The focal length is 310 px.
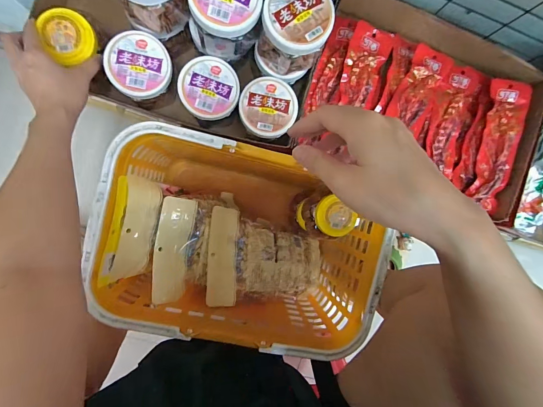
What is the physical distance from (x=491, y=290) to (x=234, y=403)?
1.145 ft

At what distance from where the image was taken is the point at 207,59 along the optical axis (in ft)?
1.482

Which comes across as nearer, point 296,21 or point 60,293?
point 60,293

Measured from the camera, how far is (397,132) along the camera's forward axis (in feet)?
0.685

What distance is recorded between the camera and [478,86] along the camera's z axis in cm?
57.4

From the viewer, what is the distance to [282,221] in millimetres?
687

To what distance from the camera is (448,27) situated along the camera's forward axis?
20.84 inches

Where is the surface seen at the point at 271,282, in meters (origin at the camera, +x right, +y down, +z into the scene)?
(-0.001, 0.153, 0.604)

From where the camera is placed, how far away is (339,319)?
55.7cm

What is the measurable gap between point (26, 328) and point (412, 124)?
0.569 meters

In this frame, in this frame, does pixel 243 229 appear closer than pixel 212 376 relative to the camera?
No

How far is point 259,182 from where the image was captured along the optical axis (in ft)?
2.226

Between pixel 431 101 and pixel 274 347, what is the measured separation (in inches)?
19.84

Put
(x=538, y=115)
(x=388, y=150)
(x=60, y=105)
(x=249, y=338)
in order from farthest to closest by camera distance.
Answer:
(x=538, y=115)
(x=249, y=338)
(x=60, y=105)
(x=388, y=150)

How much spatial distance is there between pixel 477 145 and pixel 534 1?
0.735 ft

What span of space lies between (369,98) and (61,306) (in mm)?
524

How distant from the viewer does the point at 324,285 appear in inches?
25.84

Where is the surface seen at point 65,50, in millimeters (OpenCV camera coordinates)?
(-275, -204, 420)

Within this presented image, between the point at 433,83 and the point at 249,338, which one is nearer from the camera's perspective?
the point at 249,338

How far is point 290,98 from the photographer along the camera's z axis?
18.54 inches

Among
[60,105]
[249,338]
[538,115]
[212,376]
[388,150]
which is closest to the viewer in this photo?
[388,150]

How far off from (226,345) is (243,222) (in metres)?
0.228

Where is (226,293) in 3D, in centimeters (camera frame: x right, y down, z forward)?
(-8.0, 15.9, 55.5)
